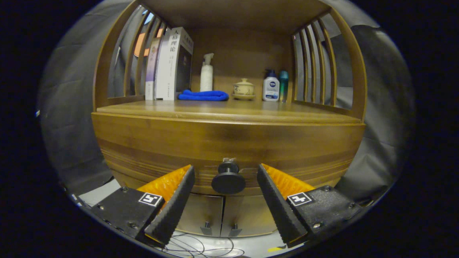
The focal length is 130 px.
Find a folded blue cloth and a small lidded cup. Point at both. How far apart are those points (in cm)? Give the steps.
Folded blue cloth: pixel (203, 95), depth ≈ 34.3 cm
Small lidded cup: pixel (244, 88), depth ≈ 40.5 cm
Offset across the image ≈ 12.5 cm
Depth offset = 40.5 - 34.3 = 6.2 cm
Straight-line distance = √(offset across the image² + depth offset²) = √(12.5² + 6.2²) = 14.0 cm
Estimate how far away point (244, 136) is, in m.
0.15
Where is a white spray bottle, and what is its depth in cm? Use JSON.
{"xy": [207, 74], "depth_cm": 42.6}
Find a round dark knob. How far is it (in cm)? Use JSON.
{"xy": [228, 179], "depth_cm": 11.6}
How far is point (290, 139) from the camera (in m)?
0.15
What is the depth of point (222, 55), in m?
0.45
